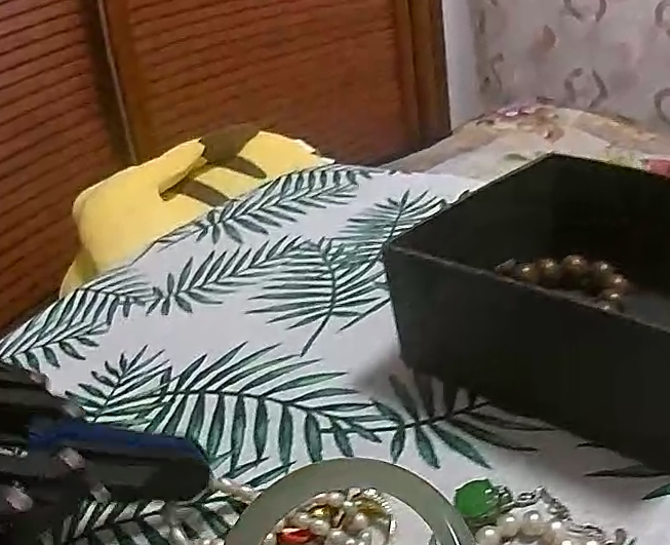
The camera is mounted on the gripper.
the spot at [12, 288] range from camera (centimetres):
89.3
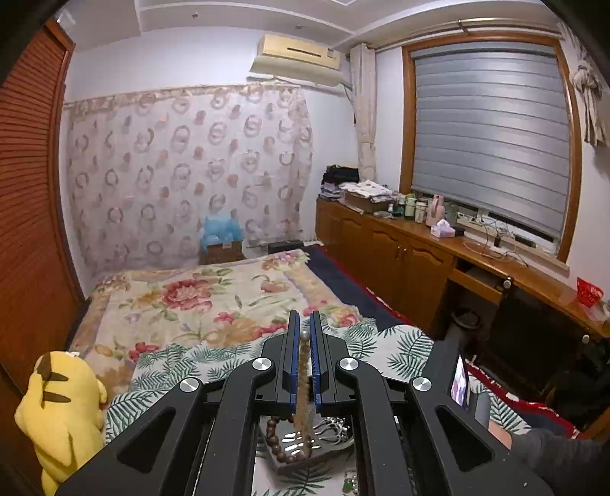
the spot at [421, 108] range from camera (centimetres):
152.4
